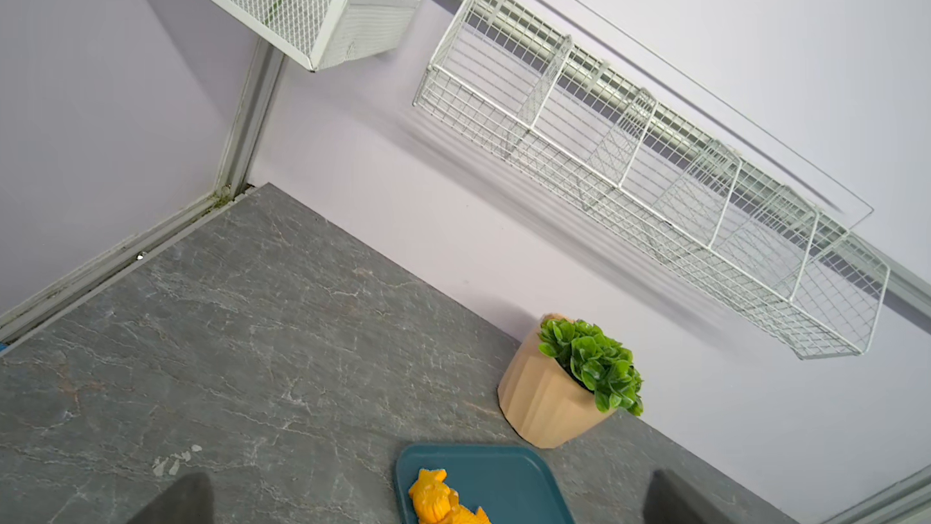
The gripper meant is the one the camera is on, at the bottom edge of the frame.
### How much does the wrist need to advance for the fingertips to be even with the potted plant?
roughly 31.7 cm

### Determine the left-right offset of the tray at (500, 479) from the fingertips.
right 9.4 cm

### How far away along the pointing direction is the tray from the gripper fingertips?
roughly 26.8 cm

### How far do I need to slide sideways to line up with the potted plant?
right 17.7 cm

